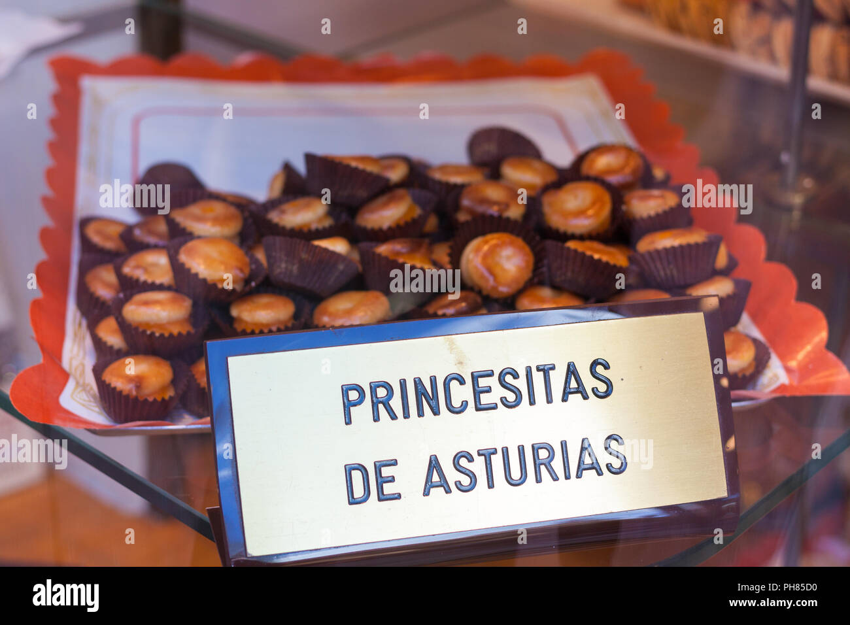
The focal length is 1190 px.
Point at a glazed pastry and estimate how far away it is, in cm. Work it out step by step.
Location: (352, 308)
Endpoints: (313, 314), (388, 303)
Span in the image = √((388 - 313)² + (314 - 303)²) = 76 px
True span ≈ 2.8 cm
Depth = focal length · true span / span in the image = 1190 · 2.8 / 76 = 43.8 cm
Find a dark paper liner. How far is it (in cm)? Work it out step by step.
Location: (297, 318)
Endpoints: (213, 321), (314, 306)
Span in the image = √((314 - 213)² + (321 - 306)²) = 102 px
True span ≈ 3.9 cm
Depth = focal length · true span / span in the image = 1190 · 3.9 / 102 = 45.5 cm
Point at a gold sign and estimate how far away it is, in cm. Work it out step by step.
Location: (472, 431)
Endpoints: (237, 458), (716, 404)
Span in the image = √((716 - 237)² + (458 - 404)²) = 482 px
True span ≈ 14.8 cm
Depth = focal length · true span / span in the image = 1190 · 14.8 / 482 = 36.5 cm
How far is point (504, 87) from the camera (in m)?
0.65
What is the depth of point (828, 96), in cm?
55.7
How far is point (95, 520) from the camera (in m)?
0.41
